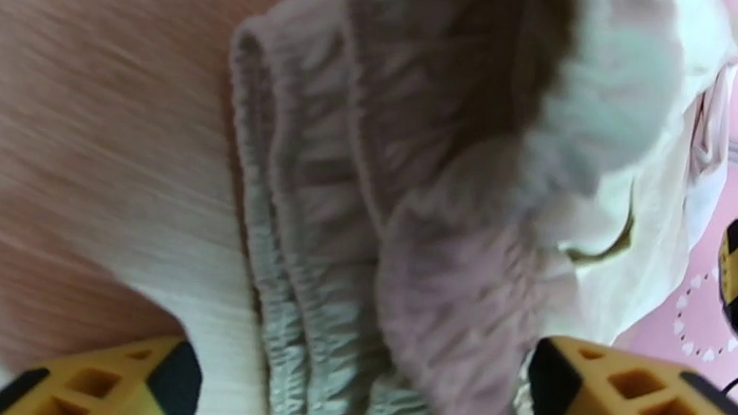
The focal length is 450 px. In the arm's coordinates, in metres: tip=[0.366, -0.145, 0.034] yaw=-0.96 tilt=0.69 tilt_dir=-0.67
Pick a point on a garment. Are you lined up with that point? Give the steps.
Garment: at (464, 113)
Spot straight below the gripper: (346, 345)
Gap right in the picture ≈ 0.020 m
Gap up in the picture ≈ 0.054 m
Picture right, in the arm's axes = (cos(yaw), sin(yaw)) = (cos(-0.96), sin(-0.96)) = (0.574, -0.819)
Picture up, in the arm's axes = (-sin(yaw), cos(yaw)) = (0.819, 0.574)
Move = gap right × picture right + gap up × picture up = 0.020 × (0.574, -0.819) + 0.054 × (0.819, 0.574) = (0.056, 0.015) m
New position = tip + move = (0.366, -0.145) + (0.056, 0.015) = (0.422, -0.130) m
Length of the move = √(0.056² + 0.015²) = 0.058 m
Lined up (within 0.02 m)? 0.058 ≥ 0.02, so no
